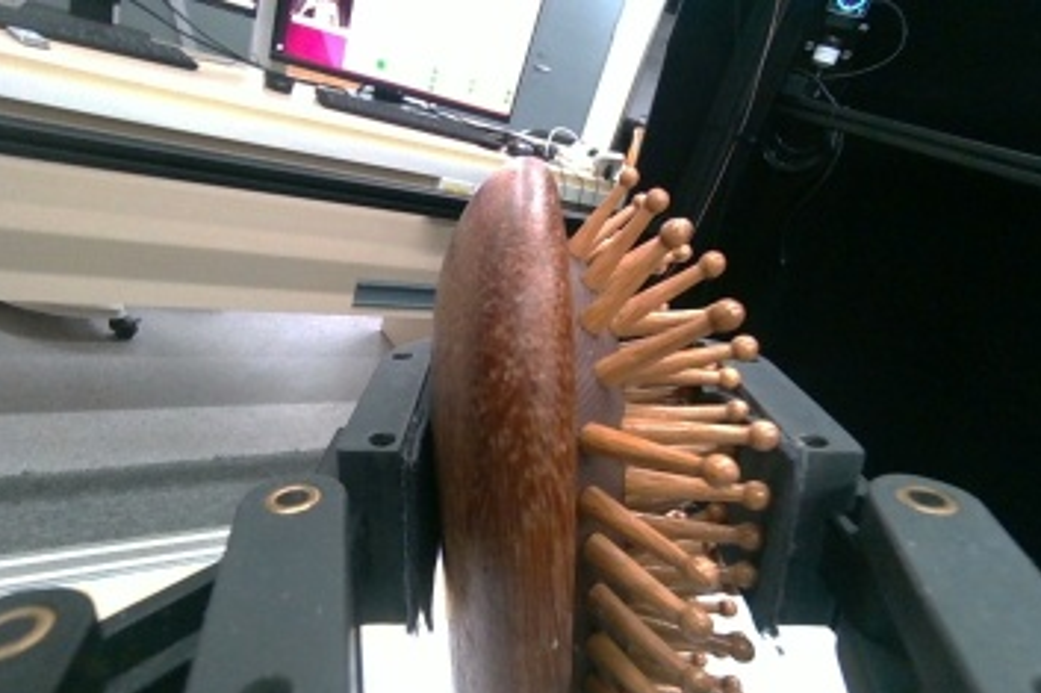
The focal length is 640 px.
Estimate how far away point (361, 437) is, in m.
0.084
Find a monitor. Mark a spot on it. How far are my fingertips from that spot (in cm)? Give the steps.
Where the fingertips would meet: pixel (560, 396), depth ≈ 11.4 cm
Monitor: pixel (432, 51), depth ≈ 156.5 cm
Ahead = object depth - fingertip depth = 156.5 - 11.4 = 145.1 cm
Right of the fingertips ≈ -19.1 cm
Down from the fingertips ≈ -74.9 cm
Distance = √(ahead² + right² + down²) = √(145.1² + (-19.1)² + (-74.9)²) = 164.4 cm
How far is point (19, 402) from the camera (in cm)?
137.7
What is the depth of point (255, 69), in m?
1.525
